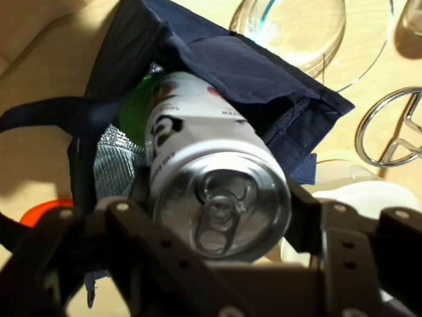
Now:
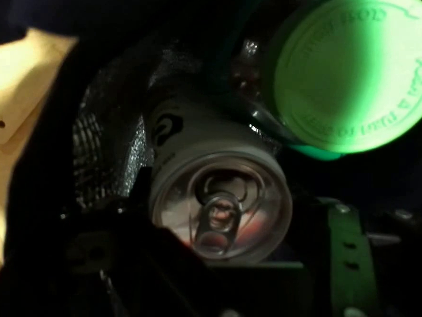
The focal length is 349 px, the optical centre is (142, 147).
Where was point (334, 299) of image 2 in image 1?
on the gripper
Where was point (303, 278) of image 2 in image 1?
on the gripper
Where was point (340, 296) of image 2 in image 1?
on the gripper
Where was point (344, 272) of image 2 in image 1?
on the gripper
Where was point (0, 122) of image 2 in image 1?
out of view
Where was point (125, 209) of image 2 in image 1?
on the gripper
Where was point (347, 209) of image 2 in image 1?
on the gripper
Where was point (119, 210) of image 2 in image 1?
on the gripper
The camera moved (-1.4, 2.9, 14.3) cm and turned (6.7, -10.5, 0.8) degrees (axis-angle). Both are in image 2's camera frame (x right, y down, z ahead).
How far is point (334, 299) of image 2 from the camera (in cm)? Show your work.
In image 1: it moves with the camera, so can't triangulate
Depth ≈ 7.4 cm
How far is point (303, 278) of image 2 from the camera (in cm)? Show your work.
In image 1: it moves with the camera, so can't triangulate
Depth ≈ 9.2 cm
